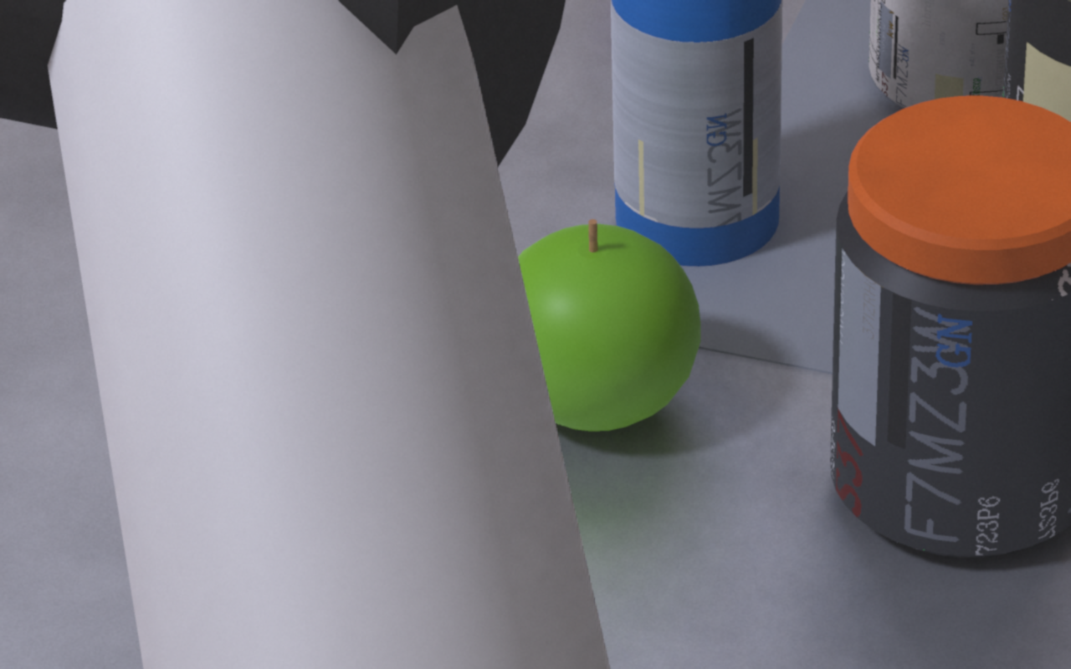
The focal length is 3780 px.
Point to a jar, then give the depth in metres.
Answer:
[955, 328], 1.004 metres

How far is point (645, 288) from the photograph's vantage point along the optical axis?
3.542 feet

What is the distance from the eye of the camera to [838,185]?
120.2 centimetres

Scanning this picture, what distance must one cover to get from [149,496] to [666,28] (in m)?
0.58

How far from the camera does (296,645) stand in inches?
20.90

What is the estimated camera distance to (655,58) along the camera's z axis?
112.6 cm

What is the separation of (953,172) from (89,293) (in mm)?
464

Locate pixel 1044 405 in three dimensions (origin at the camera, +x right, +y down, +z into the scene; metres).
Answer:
(0.138, 0.019, 1.025)

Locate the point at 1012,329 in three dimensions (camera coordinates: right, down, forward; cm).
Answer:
(12.7, -0.1, 100.4)

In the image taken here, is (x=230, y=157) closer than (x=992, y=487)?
Yes

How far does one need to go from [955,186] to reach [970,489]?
8.7 cm

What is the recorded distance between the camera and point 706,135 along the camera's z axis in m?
1.14

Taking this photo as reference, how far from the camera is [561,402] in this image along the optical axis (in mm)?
1084

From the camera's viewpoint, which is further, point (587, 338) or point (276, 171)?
point (587, 338)

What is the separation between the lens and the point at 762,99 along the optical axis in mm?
1142

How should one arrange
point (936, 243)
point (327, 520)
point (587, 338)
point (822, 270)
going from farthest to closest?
1. point (822, 270)
2. point (587, 338)
3. point (936, 243)
4. point (327, 520)

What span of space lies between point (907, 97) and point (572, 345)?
0.20 metres

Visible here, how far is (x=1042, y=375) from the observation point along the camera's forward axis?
1017mm
